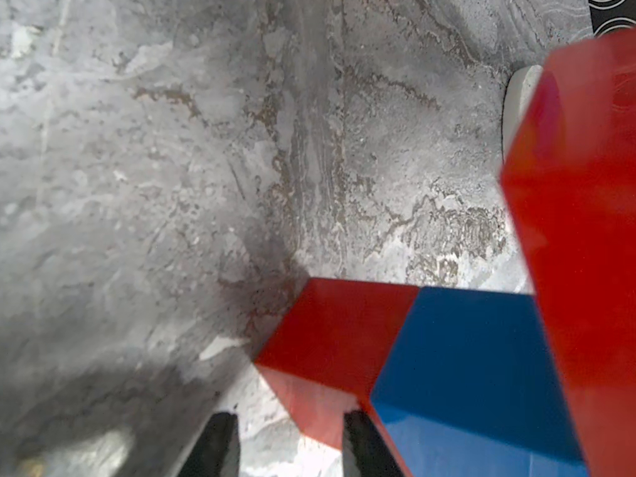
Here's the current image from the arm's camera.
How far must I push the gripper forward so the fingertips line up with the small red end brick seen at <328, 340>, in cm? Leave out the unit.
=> 2.0
